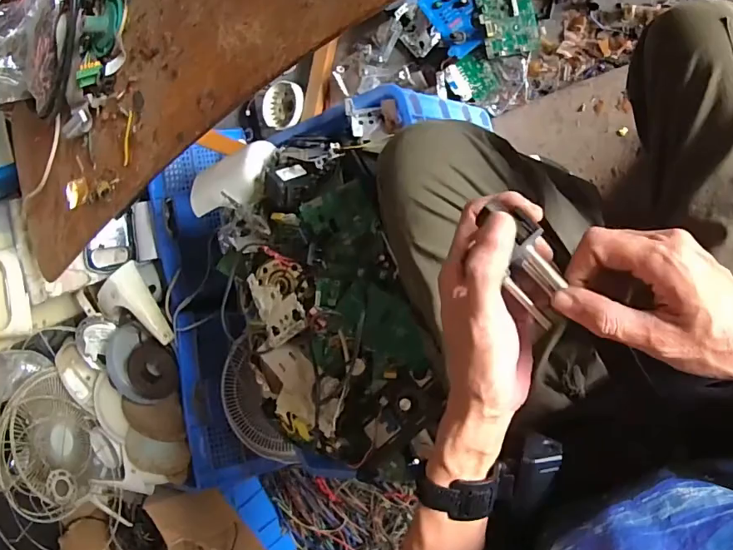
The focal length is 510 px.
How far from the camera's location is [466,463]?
312 mm

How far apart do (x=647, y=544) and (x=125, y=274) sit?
1117mm

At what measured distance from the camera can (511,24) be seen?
888 mm

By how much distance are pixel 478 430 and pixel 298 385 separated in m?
0.423

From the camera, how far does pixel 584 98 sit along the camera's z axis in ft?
2.779

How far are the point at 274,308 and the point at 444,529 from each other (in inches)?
17.36

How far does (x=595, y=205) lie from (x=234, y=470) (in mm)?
1135

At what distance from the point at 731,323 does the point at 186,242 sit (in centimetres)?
116.4

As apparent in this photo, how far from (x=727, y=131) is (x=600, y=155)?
0.570 meters

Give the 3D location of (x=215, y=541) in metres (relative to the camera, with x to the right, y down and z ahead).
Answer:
(-0.511, 0.790, 1.373)

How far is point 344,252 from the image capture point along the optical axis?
0.694m

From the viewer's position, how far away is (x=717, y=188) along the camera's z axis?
0.324 meters

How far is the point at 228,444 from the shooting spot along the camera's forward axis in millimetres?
1228

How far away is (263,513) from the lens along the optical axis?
1630 mm

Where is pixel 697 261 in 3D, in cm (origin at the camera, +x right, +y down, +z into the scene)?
(16.8, -0.8, 22.2)

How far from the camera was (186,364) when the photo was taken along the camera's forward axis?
1146mm

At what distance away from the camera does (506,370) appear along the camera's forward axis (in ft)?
0.933

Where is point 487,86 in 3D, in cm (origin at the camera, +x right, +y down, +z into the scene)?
(22.9, -38.2, 96.0)
